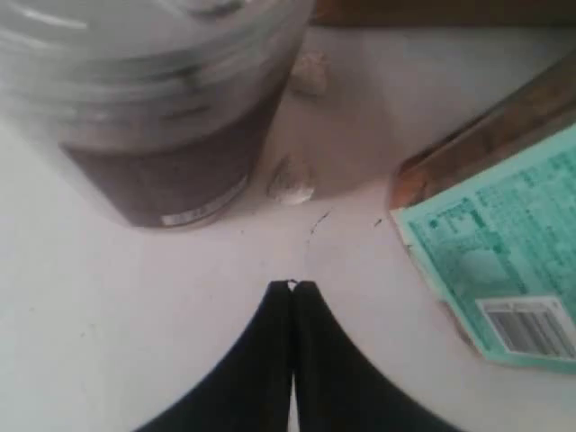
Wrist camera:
depth of the point at (68, 392)	14.3 cm
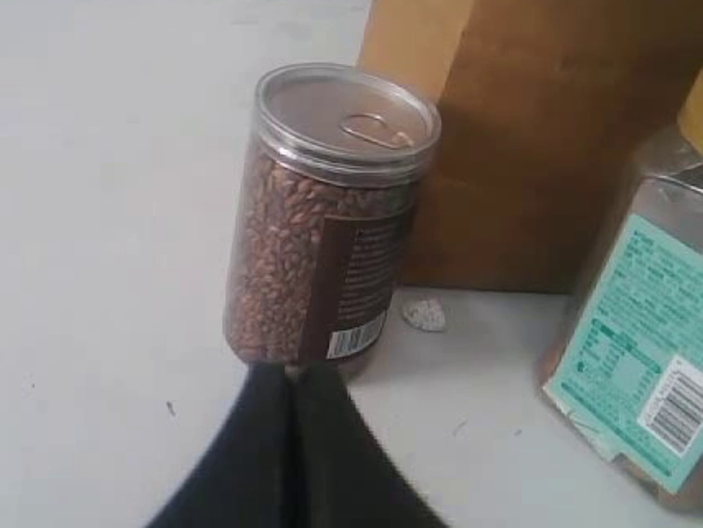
depth of the point at (254, 469)	8.7 cm
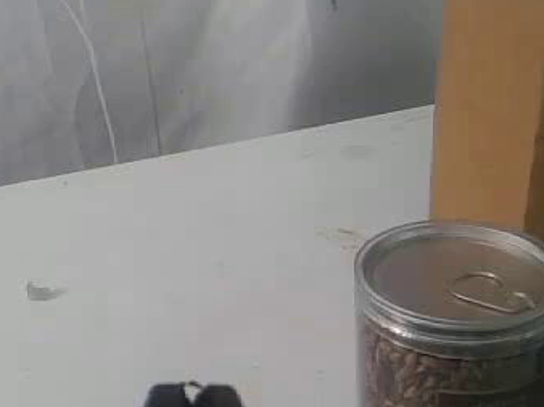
depth of the point at (417, 29)	83.2 cm
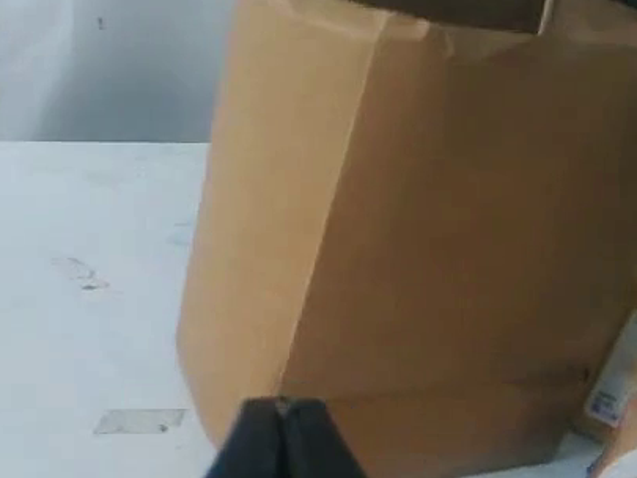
depth of the point at (438, 318)	37.9 cm
